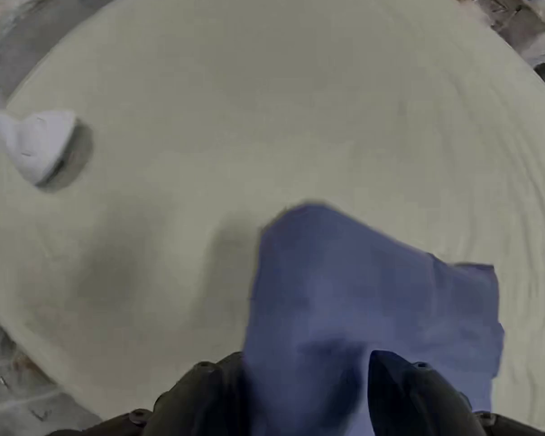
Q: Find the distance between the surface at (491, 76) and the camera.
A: About 29.5 cm from the camera.
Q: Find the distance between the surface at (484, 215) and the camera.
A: About 21.2 cm from the camera.
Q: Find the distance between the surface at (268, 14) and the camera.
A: About 24.4 cm from the camera.
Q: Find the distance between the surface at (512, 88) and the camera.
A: About 30.7 cm from the camera.
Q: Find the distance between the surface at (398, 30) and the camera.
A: About 27.4 cm from the camera.
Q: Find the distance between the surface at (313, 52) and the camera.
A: About 24.2 cm from the camera.
